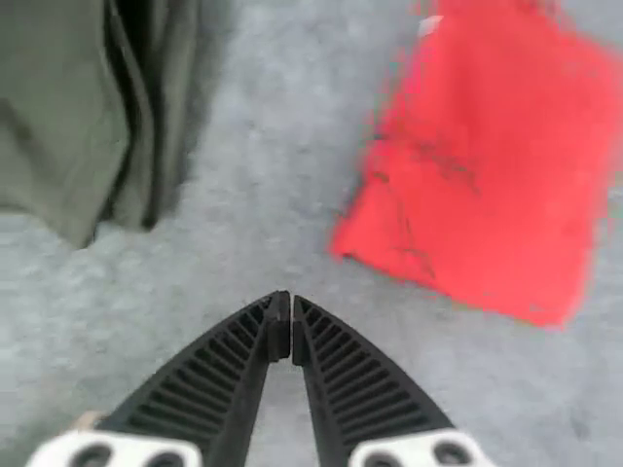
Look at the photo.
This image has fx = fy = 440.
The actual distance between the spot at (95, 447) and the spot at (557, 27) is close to 11.3in.
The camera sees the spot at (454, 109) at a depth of 9.8in.
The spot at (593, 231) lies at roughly 10.7in from the camera.
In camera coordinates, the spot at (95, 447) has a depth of 2.8in.
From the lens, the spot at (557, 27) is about 9.7in away.
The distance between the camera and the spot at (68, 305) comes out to 10.0in.
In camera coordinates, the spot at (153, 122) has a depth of 9.3in.
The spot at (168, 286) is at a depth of 10.2in.
